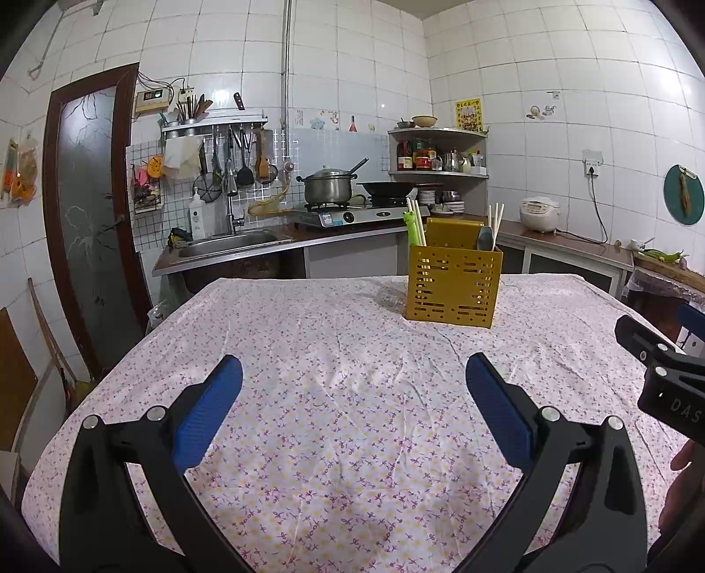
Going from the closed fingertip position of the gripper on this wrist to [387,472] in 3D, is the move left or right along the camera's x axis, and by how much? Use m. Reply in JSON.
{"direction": "right", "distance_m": 0.031}

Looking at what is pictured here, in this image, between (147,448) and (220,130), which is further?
(220,130)

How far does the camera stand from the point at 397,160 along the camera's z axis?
1895mm

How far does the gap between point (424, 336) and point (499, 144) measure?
187.6cm

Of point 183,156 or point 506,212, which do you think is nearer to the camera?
point 183,156

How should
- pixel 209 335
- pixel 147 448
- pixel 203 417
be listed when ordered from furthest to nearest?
pixel 209 335
pixel 203 417
pixel 147 448

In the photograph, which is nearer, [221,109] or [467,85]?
[221,109]

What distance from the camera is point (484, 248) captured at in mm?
434

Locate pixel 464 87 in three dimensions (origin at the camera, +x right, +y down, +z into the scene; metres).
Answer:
(0.901, -1.556, 1.651)

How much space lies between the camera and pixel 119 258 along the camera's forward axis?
43.09 inches

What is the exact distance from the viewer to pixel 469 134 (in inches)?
64.71

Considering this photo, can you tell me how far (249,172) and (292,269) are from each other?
0.586 metres

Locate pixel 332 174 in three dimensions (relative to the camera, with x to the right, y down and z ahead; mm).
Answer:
(-95, -520, 1256)

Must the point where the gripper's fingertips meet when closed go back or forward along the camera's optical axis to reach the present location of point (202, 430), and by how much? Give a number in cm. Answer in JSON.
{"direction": "back", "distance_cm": 6.2}

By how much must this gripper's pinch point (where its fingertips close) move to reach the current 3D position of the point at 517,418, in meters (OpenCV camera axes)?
(0.050, 0.007, -0.067)

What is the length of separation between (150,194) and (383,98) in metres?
1.706

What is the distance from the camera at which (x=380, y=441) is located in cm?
22.8

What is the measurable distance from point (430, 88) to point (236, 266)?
2218mm

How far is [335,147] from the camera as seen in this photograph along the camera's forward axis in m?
1.641

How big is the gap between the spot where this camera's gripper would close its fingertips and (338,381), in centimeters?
20.4

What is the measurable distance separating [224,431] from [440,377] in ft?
0.849

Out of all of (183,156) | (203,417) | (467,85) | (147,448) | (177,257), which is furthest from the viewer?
(467,85)

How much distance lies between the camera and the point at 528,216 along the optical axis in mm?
1264

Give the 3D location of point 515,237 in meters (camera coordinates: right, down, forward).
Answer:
(0.819, -0.217, 1.180)

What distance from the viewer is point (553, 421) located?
0.056m

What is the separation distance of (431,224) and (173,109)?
1.467 metres

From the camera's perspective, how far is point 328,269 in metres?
1.239
